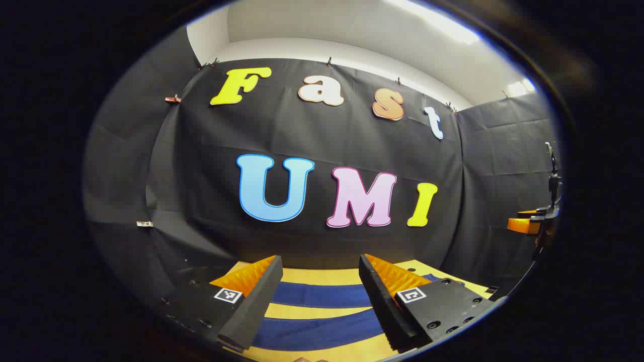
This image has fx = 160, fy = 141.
Operator: Tell me the distance from the camera to pixel column 268, row 110. (in millimeters) Format: JSON
Robot: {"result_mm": 740}
Operator: Can you tell how far pixel column 287, row 123 is from the camera (millimeters)? Format: JSON
Robot: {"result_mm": 747}
Operator: Along the viewing direction, how far away is pixel column 358, row 169 (millimeters)? Format: JSON
Robot: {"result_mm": 794}
Operator: Let me know the depth of pixel column 439, row 262. (in millimeters) Format: JSON
Robot: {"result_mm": 907}
Operator: Is it pixel column 190, row 140 or pixel column 382, row 70 that's closer to the camera? Format: JSON
Robot: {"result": "pixel column 190, row 140"}
Operator: Give me the depth of pixel column 277, row 239. (in millimeters) Format: JSON
Robot: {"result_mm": 720}
